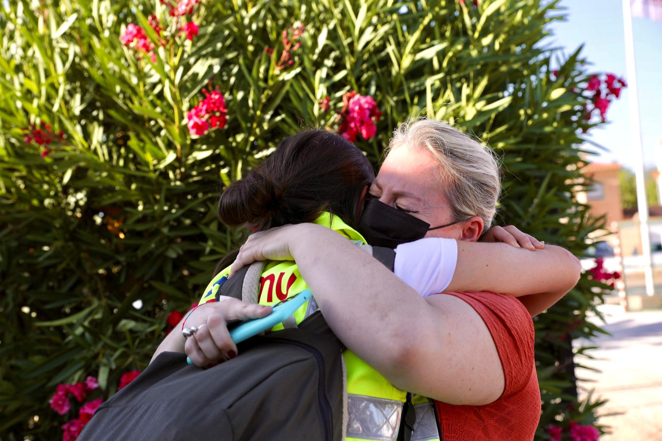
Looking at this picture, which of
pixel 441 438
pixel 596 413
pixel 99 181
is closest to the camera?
pixel 441 438

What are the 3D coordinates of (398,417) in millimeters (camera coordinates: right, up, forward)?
(124, -362, 1038)

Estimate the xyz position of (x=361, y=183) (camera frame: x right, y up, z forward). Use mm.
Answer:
(80, 96, 1478)

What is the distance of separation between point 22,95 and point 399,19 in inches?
83.8

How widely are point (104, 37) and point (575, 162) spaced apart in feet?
9.23

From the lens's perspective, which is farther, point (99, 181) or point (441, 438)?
point (99, 181)

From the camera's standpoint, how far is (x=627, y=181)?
62.7m

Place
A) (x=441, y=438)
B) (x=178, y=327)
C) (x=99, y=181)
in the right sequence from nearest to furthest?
1. (x=441, y=438)
2. (x=178, y=327)
3. (x=99, y=181)

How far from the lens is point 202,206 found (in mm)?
3076

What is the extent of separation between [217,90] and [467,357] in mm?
2243

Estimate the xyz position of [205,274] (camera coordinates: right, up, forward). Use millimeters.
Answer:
(-657, -282, 2951)

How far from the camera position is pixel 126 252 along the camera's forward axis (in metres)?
3.11

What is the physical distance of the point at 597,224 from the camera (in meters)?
3.79

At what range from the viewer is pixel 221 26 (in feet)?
10.2

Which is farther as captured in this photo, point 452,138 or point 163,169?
point 163,169

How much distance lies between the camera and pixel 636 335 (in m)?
12.0

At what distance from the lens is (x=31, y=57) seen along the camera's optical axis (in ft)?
10.9

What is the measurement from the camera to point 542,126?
10.5 ft

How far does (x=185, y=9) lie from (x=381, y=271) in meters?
2.32

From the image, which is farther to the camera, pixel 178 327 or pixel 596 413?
pixel 596 413

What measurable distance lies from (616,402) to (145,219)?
5.96m

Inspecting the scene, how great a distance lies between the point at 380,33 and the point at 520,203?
4.04ft

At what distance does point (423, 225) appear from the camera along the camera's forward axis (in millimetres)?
1398
